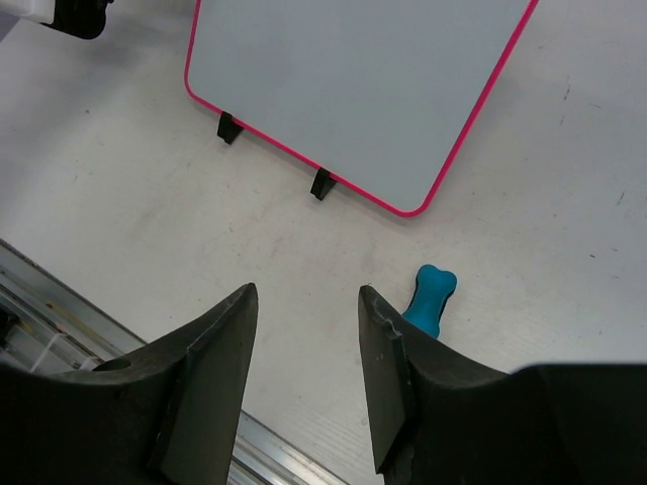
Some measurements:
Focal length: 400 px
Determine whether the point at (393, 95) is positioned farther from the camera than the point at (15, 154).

No.

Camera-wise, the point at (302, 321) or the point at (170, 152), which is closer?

point at (302, 321)

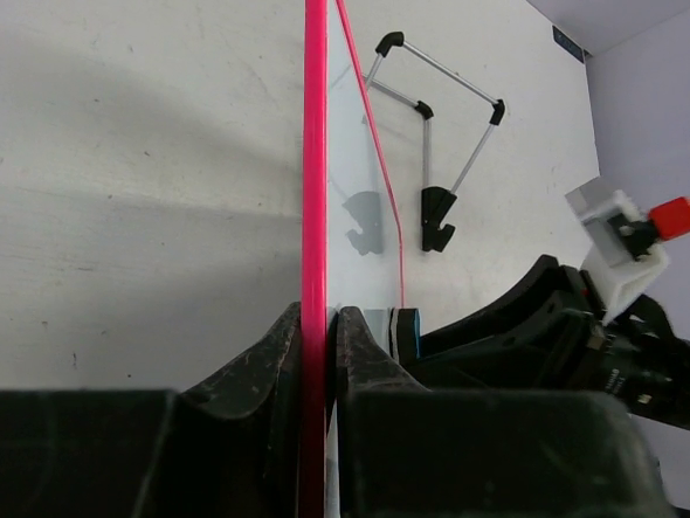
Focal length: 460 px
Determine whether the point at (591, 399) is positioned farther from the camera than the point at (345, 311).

No.

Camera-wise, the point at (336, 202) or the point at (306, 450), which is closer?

point at (306, 450)

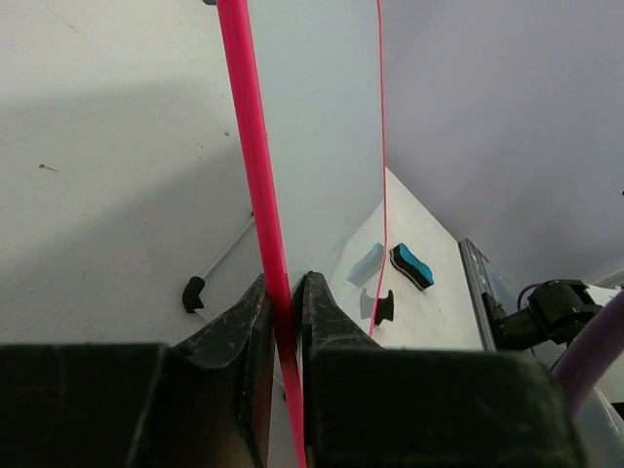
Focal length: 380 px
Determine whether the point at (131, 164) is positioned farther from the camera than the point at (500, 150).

No.

